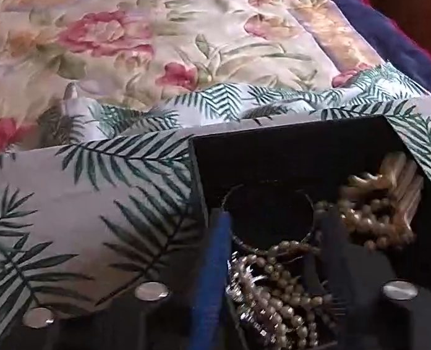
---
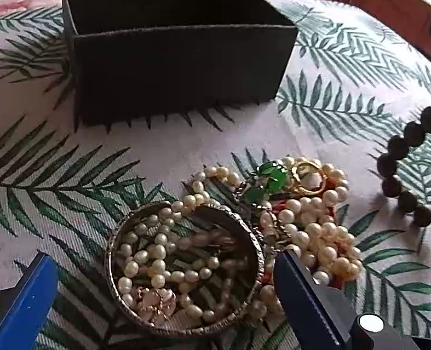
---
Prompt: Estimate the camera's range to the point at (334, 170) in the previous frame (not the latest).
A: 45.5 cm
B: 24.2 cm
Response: B

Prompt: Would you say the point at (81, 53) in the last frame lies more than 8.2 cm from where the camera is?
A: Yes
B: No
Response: A

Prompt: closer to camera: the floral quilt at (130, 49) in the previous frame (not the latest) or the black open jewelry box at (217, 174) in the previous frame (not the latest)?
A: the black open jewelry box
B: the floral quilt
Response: A

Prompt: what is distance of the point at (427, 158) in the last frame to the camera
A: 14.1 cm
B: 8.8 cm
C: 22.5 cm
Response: C

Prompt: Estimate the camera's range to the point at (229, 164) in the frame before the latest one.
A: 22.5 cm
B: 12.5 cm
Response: A

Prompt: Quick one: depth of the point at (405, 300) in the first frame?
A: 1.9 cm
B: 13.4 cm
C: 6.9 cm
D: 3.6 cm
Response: C

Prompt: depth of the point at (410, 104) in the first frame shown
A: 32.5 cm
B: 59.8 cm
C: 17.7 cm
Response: A

